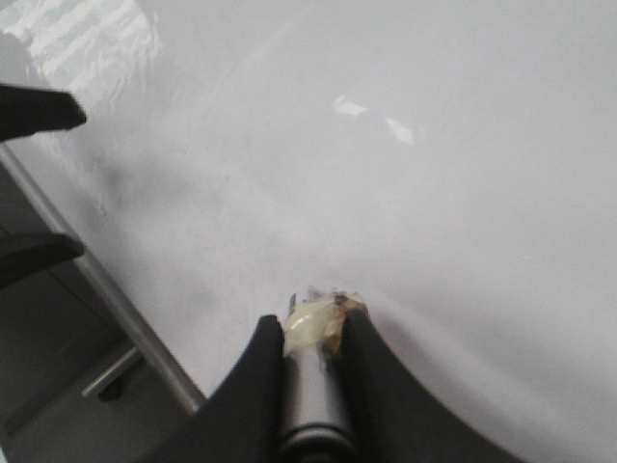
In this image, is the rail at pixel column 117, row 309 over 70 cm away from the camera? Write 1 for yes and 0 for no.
0
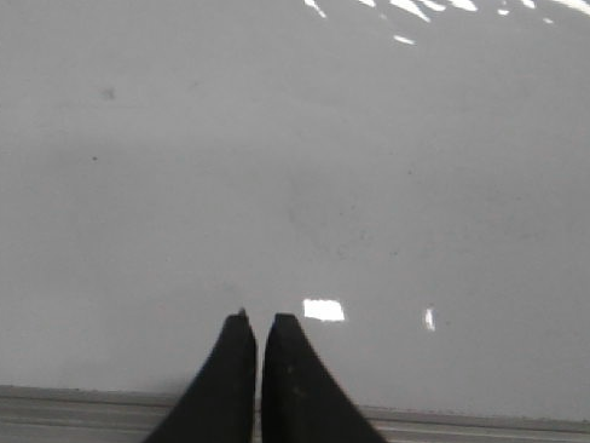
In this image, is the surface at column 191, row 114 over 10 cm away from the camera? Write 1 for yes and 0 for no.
1
